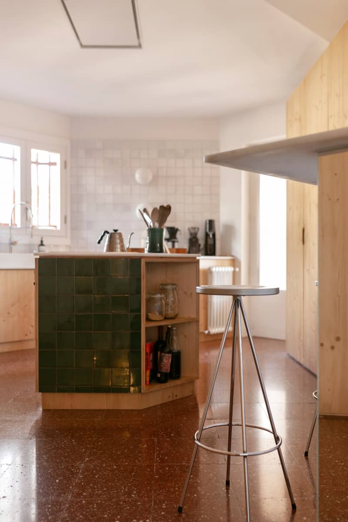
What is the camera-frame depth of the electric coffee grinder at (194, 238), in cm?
548.8
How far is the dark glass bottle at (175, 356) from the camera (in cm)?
302.7
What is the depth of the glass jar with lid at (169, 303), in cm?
302.7
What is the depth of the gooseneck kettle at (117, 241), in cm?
311.5
